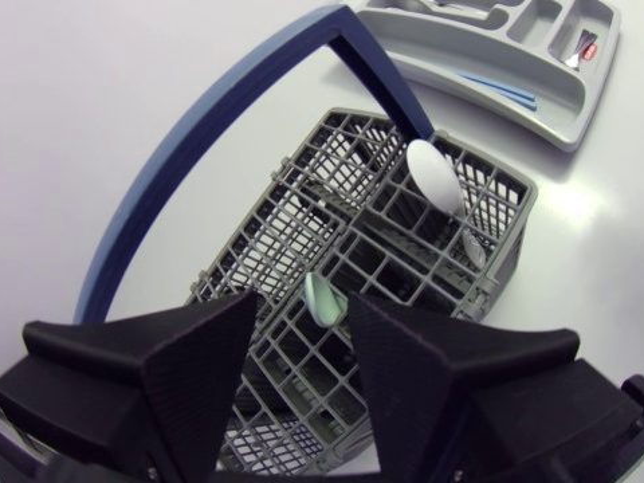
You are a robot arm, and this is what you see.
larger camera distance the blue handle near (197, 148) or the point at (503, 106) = the point at (503, 106)
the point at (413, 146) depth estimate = 4 inches
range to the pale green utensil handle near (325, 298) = 5 inches
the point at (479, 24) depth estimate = 11 inches
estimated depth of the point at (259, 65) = 3 inches
